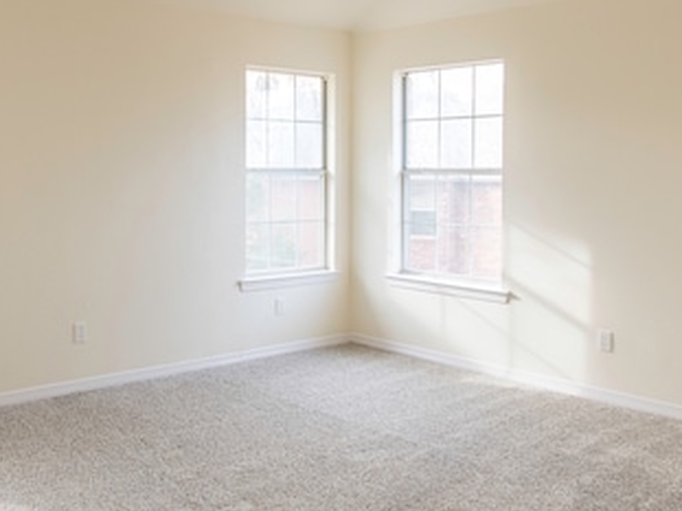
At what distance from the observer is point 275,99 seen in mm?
5622

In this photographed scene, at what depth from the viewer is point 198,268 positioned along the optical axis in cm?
516

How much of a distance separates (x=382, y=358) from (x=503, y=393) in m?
1.00

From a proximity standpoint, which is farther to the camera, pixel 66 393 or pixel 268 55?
pixel 268 55

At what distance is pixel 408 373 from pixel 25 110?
2992mm

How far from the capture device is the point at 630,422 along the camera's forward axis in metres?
4.64

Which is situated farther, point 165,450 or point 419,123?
point 419,123

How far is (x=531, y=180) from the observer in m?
5.20

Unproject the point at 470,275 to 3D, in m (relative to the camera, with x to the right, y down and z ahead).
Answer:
(0.86, 0.12, 5.64)

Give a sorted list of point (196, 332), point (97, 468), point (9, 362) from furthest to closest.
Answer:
1. point (196, 332)
2. point (9, 362)
3. point (97, 468)

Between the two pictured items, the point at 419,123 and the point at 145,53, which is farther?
the point at 419,123

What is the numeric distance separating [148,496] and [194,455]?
50 centimetres

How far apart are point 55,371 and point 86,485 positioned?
1362 mm

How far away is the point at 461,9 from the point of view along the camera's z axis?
5295mm

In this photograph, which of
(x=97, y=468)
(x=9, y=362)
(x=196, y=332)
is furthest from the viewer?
(x=196, y=332)

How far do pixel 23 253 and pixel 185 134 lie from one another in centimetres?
135

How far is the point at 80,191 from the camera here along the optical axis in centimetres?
447

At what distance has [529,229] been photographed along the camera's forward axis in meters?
5.23

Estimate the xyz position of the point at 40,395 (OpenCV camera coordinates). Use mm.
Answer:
(-1765, 834, 4411)

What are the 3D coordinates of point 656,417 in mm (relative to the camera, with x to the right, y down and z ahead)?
(1679, 862, 4744)

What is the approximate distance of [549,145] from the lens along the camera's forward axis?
5099mm

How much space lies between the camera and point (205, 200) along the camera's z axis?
5.15 m

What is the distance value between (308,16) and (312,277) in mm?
1933
